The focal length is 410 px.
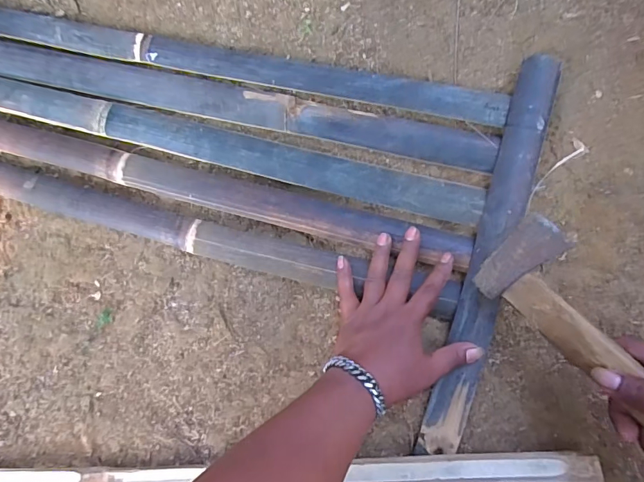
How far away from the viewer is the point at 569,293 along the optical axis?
424 millimetres

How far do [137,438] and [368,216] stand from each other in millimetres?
373

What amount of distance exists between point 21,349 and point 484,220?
0.579 metres

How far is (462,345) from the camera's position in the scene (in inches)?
16.01

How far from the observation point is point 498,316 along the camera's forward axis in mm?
437

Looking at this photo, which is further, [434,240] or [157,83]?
[157,83]

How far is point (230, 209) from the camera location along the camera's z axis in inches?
19.35

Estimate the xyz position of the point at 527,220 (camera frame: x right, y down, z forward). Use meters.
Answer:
(0.185, -0.018, 0.364)

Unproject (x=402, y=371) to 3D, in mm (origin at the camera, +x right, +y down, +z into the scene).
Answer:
(76, 122, 382)

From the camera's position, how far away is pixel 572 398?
1.338ft

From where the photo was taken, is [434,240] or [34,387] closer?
[434,240]

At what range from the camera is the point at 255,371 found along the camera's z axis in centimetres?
47.2

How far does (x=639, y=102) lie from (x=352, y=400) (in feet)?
1.429

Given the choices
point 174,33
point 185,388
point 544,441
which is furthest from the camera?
point 174,33

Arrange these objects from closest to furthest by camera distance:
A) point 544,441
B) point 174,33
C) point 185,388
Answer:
point 544,441
point 185,388
point 174,33

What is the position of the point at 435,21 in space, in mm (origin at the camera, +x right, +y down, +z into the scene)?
(134, -258, 479)

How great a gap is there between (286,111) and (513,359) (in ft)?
1.222

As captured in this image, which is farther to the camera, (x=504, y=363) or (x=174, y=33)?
(x=174, y=33)

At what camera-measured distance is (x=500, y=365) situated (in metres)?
0.425

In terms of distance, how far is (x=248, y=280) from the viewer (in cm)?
49.1

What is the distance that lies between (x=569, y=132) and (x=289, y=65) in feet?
1.066

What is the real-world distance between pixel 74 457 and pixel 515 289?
54.2 cm

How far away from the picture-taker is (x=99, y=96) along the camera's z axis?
0.529 metres
